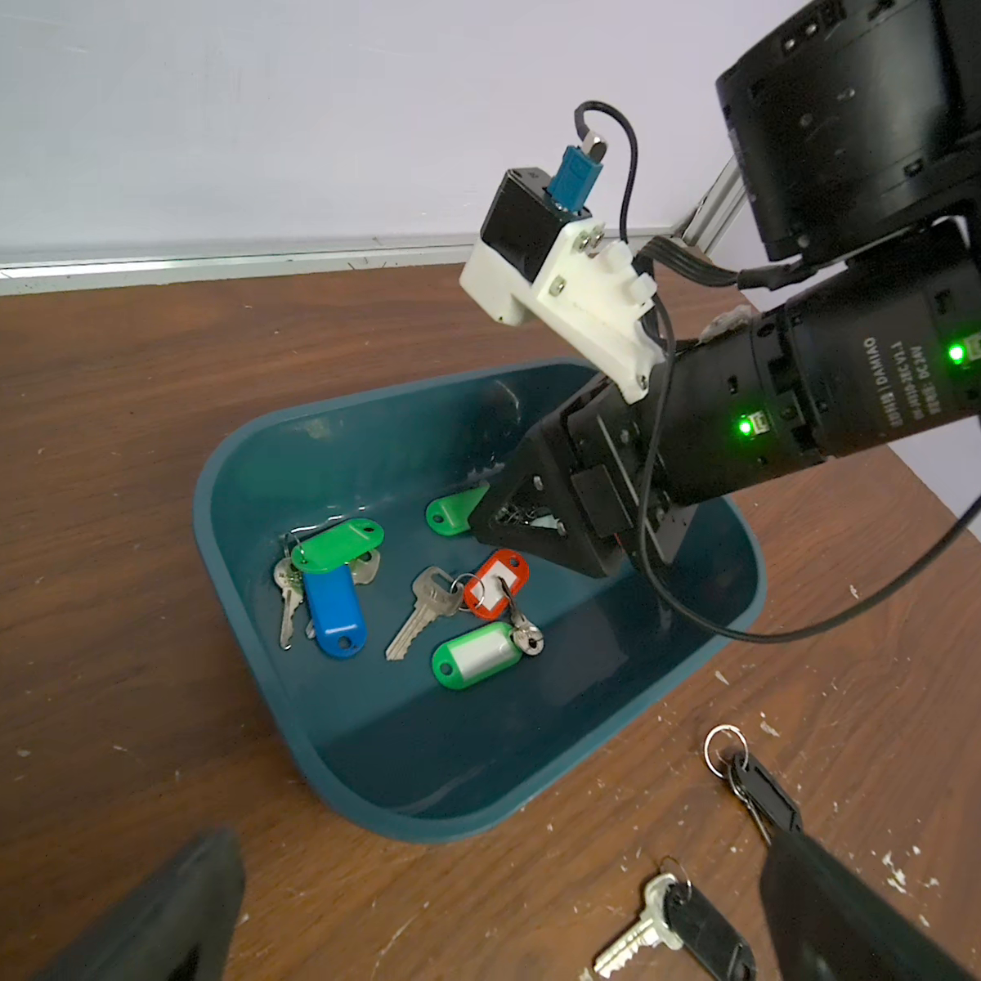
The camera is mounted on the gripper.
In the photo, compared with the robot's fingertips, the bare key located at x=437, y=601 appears higher.
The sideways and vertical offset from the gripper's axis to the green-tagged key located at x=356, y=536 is 6.7 centimeters to the left and 3.9 centimeters down.
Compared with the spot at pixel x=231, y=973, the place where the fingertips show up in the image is higher.
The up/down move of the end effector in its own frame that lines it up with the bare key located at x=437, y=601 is 6.9 centimeters down.
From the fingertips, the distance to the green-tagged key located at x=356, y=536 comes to 19.6 centimeters.
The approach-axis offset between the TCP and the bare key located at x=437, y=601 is 17.1 centimeters.
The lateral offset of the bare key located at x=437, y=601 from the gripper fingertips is 2.7 centimeters to the left.
